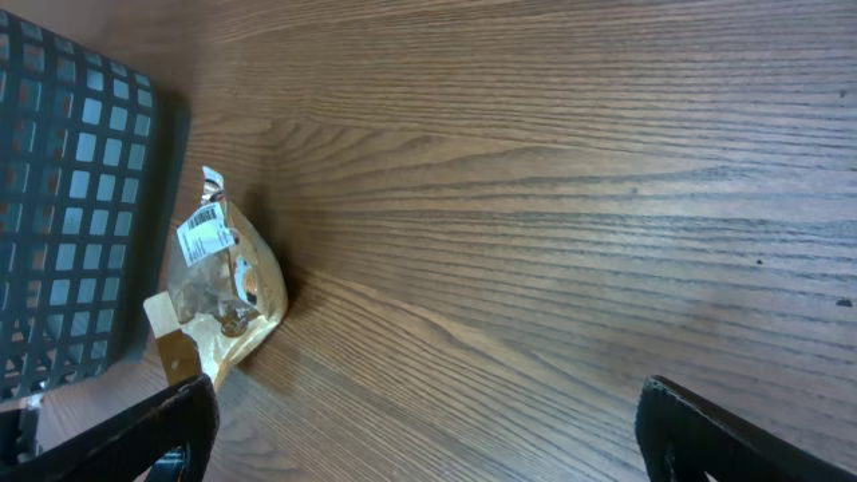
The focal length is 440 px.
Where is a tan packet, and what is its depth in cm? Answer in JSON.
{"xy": [224, 275], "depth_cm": 34.6}
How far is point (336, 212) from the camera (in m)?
0.35
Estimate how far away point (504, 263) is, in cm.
27.1
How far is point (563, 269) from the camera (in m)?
0.25
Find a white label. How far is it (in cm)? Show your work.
Location: (204, 234)
Opposite edges: (180, 244), (224, 222)
Apparent span = sqrt((224 - 180)^2 + (244 - 222)^2) = 49 px
Actual span: about 4.1 cm
Distance from the camera = focal length * actual span / apparent span = 440 * 4.1 / 49 = 36.8 cm
